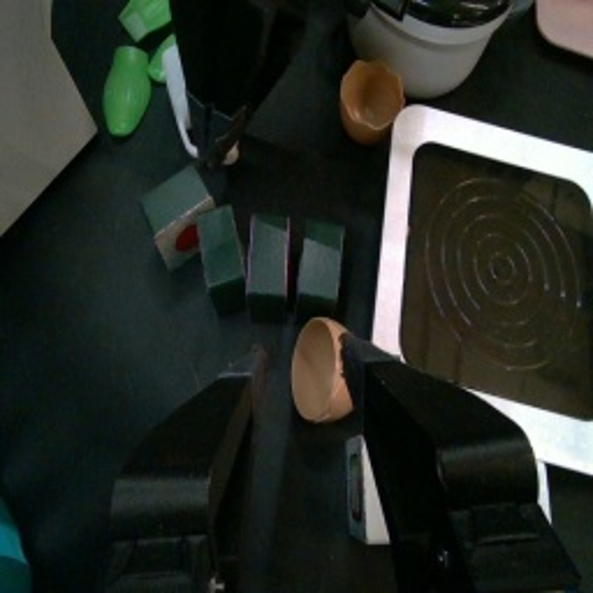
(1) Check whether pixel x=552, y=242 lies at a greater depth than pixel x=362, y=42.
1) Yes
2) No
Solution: 2
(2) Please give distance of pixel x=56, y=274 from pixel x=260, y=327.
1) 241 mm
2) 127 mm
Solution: 2
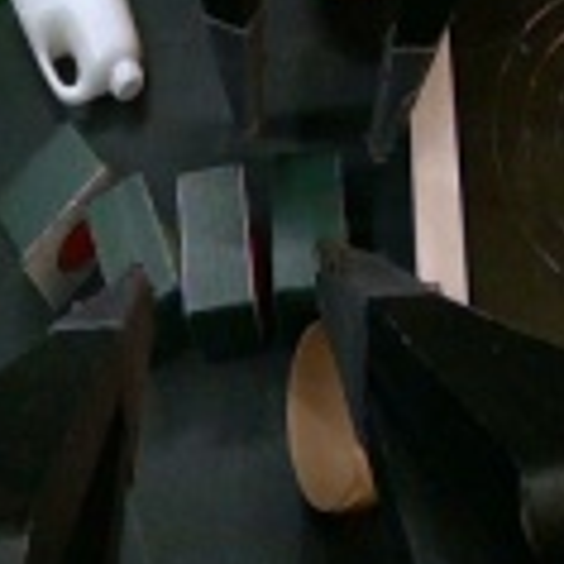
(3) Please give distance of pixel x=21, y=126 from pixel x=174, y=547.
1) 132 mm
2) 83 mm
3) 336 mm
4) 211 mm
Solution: 1
